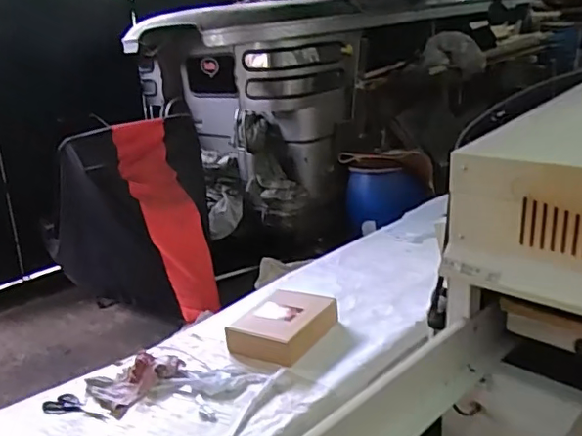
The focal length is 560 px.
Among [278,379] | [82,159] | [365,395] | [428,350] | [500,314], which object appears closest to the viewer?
[365,395]

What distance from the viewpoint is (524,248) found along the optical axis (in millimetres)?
1065

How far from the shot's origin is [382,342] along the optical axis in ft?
4.776

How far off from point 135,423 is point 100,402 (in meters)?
0.132

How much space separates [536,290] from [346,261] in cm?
105.7

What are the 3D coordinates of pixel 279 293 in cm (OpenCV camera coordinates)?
(-3.6, 22.6, 168.4)

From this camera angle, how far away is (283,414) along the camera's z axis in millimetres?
1239

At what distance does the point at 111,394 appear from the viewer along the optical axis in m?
1.354

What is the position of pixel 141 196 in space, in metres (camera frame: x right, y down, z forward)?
(-0.778, -0.114, 2.887)

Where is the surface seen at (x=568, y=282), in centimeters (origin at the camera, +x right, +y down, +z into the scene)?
(49.9, 11.5, 104.6)

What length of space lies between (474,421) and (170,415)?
2.182ft

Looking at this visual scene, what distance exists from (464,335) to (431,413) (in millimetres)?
179

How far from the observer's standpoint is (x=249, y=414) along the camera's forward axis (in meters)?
1.250

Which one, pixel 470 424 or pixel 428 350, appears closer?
pixel 428 350

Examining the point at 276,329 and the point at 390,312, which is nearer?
the point at 276,329

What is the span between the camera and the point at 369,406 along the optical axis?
980 millimetres

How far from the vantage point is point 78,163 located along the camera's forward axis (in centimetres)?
276.7

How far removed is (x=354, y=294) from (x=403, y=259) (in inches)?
16.84

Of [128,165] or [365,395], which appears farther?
[128,165]

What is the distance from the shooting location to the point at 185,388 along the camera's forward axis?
134.6 cm

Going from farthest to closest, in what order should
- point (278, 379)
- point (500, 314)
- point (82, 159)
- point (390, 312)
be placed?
point (82, 159), point (390, 312), point (278, 379), point (500, 314)

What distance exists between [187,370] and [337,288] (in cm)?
59.8

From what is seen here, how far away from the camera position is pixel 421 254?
6.986ft
